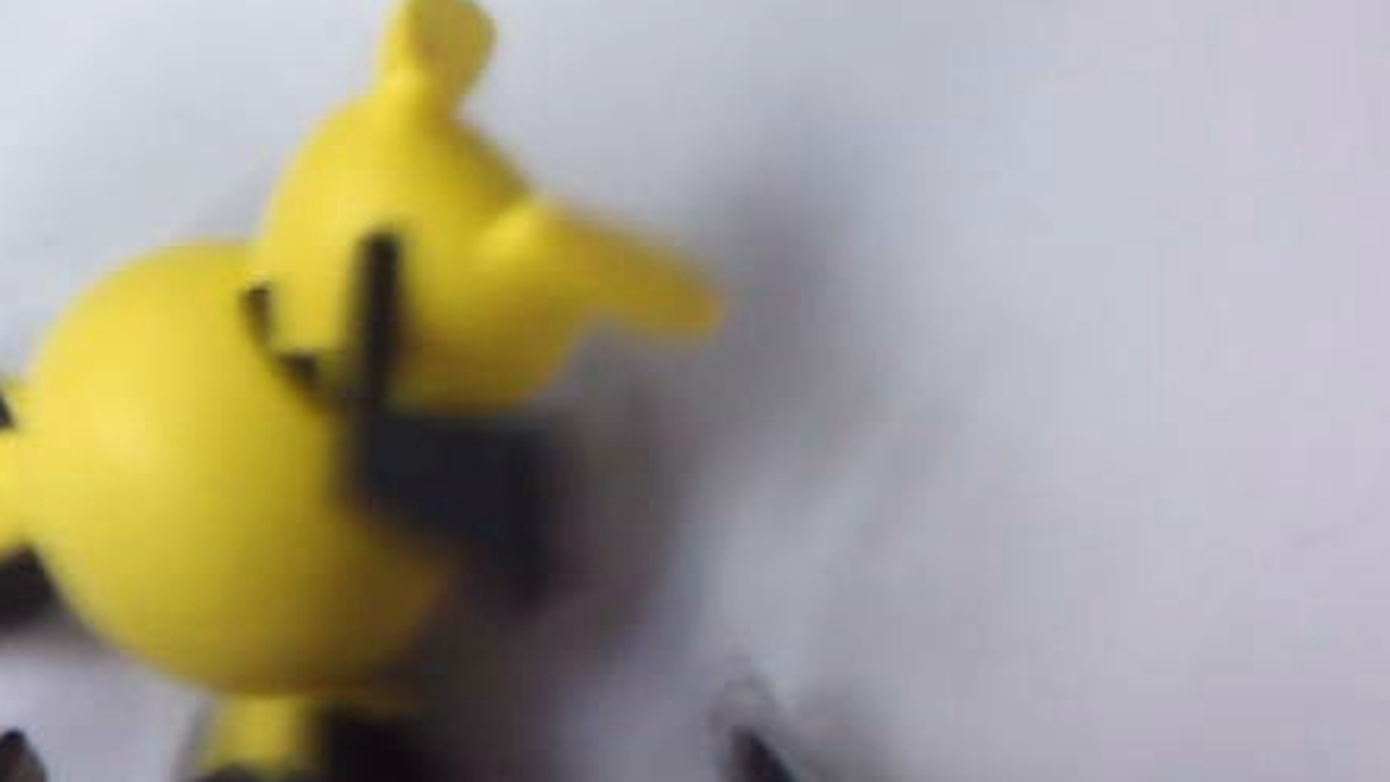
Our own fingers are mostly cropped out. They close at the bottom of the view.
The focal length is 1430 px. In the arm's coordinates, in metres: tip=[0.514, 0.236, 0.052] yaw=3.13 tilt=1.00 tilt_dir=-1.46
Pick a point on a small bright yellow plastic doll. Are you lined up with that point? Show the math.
Small bright yellow plastic doll: pixel (316, 449)
Where the gripper would land if lowered straight down: (385, 750)
Offset right in the image ≈ -0.002 m
Offset up in the image ≈ 0.017 m
Image right, in the arm's axes = (cos(yaw), sin(yaw)) = (cos(3.13), sin(3.13)) = (-1.000, 0.012)
Image up, in the arm's axes = (-sin(yaw), cos(yaw)) = (-0.012, -1.000)
Move = offset right * image right + offset up * image up = -0.002 * (-1.000, 0.012) + 0.017 * (-0.012, -1.000) = (0.002, -0.017) m
Target = tip + move = (0.514, 0.236) + (0.002, -0.017) = (0.516, 0.219) m
Length of the move = sqrt(0.002^2 + (-0.017)^2) = 0.017 m
Lined up (within 0.02 m)? 0.017 < 0.02, so yes
